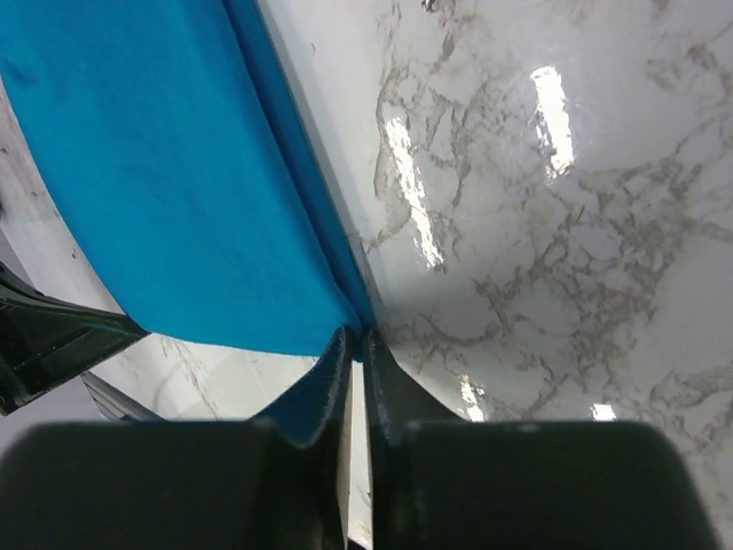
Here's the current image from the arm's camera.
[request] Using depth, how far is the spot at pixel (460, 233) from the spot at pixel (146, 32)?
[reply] 11.8 cm.
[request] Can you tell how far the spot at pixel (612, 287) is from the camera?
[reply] 9.1 cm.
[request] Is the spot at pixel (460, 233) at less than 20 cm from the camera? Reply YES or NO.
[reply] YES.
